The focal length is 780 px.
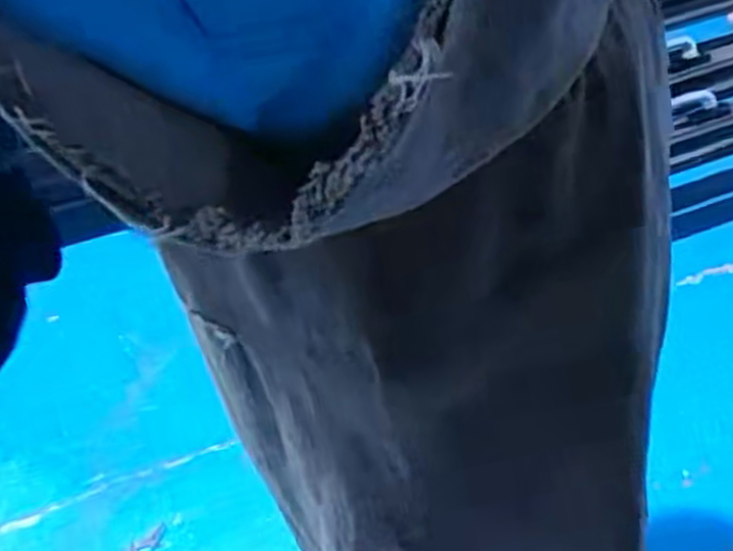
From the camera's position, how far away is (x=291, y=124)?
0.249 m

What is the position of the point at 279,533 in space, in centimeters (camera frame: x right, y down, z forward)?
(-13.4, 41.7, 125.7)

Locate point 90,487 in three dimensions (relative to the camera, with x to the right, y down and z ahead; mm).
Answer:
(-481, 387, 1473)

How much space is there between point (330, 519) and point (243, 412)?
4.26 inches

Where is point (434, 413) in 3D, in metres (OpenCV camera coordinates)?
(0.044, 0.086, 0.472)

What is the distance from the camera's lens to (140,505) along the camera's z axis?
139.6 centimetres

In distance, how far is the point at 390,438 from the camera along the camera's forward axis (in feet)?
1.579

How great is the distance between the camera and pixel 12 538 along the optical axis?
1.384 metres

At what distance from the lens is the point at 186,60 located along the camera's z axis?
23.3 cm

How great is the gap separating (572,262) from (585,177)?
0.169ft

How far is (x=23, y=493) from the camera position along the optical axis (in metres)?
1.456

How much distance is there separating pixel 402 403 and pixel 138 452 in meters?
1.265

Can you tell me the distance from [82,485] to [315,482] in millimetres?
1066

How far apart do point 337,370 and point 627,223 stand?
0.183m

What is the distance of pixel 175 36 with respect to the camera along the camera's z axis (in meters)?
0.227

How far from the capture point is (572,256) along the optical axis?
42.2 cm

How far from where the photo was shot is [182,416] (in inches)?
66.44
